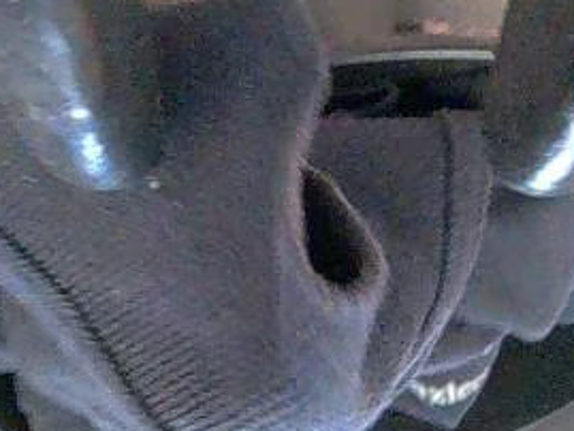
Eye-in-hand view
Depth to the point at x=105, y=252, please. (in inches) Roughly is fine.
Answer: 4 inches
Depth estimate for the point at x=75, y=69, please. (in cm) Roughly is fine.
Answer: 7 centimetres
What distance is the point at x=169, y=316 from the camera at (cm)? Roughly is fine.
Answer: 10 centimetres
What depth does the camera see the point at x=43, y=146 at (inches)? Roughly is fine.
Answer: 3 inches
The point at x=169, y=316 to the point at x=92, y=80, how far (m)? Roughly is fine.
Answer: 0.03 metres
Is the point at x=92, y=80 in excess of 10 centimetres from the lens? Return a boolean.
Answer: false
